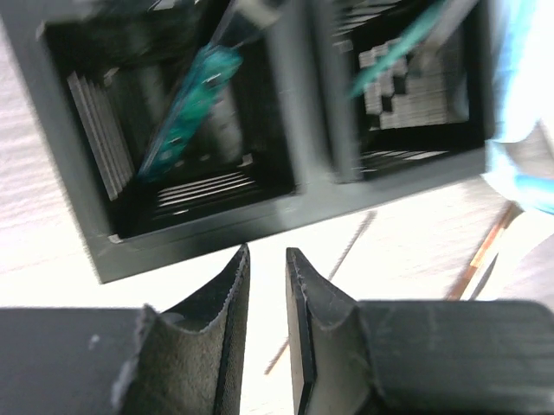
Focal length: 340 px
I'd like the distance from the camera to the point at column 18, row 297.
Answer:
approximately 24 cm
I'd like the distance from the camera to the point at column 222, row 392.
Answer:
approximately 6 cm
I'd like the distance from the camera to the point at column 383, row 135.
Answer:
approximately 22 cm
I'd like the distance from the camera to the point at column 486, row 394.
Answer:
approximately 3 cm
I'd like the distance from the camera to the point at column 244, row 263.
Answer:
approximately 12 cm
